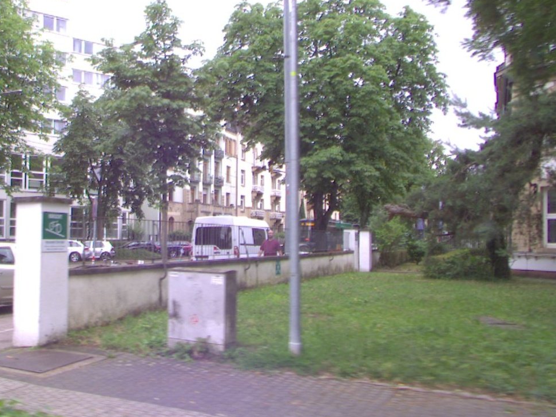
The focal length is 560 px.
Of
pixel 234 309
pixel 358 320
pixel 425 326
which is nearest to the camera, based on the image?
pixel 234 309

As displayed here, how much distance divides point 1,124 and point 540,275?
84.8 ft

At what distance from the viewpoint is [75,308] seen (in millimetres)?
7428

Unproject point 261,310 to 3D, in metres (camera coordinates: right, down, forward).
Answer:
(-0.33, 1.74, 10.09)

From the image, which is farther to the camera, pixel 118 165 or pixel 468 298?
pixel 118 165

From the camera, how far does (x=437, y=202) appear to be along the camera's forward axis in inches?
734

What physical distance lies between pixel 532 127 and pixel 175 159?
10234 mm

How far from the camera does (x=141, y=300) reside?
356 inches

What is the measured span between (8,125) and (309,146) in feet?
55.3

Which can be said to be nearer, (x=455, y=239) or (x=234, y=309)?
(x=234, y=309)

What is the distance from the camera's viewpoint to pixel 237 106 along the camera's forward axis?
29.9 metres

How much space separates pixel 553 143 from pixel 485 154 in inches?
110

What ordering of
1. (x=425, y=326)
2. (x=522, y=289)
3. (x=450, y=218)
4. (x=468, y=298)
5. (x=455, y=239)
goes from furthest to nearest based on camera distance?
1. (x=455, y=239)
2. (x=450, y=218)
3. (x=522, y=289)
4. (x=468, y=298)
5. (x=425, y=326)

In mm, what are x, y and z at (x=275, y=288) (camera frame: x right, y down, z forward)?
(-85, 1843, 13602)

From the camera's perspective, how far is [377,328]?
8538mm

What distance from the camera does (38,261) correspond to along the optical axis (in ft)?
22.3

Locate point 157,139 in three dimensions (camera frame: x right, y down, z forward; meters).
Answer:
(-3.74, -2.05, 16.97)

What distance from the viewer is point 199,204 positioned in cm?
6304

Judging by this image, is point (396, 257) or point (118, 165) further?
point (118, 165)

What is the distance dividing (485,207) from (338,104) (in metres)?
12.5

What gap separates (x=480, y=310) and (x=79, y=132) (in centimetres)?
3183

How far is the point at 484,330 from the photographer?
8.95 metres

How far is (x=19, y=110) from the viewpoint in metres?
27.8
